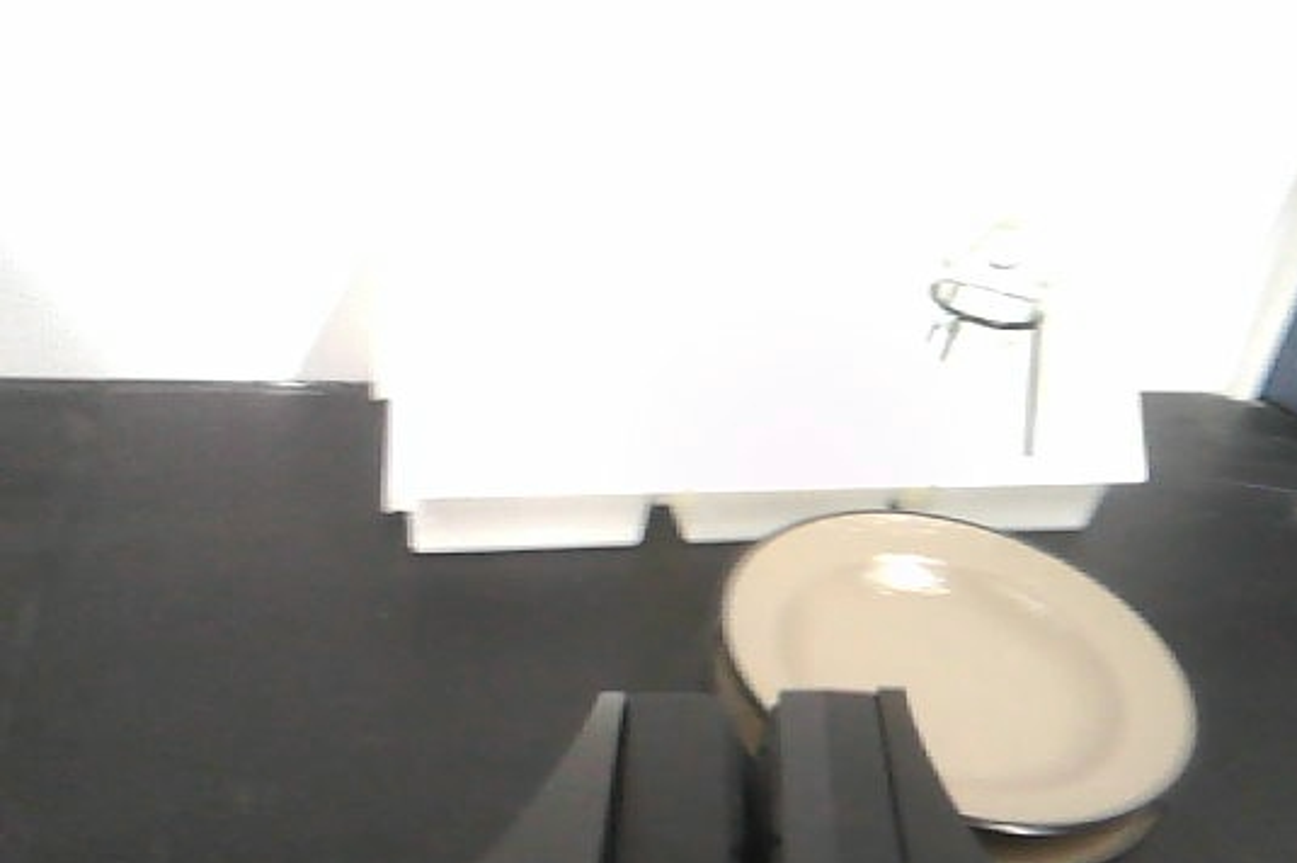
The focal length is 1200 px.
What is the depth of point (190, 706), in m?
0.547
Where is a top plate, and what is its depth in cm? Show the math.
Location: (1053, 711)
Opposite edges: (756, 548), (1175, 778)
Apparent size = sqrt((1175 - 756)^2 + (778 - 548)^2) = 478 px
True size ≈ 22.0 cm
Depth = focal length * true size / apparent size = 1200 * 22.0 / 478 = 55.2 cm
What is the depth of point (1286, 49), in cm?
91.8
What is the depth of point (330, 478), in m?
0.721
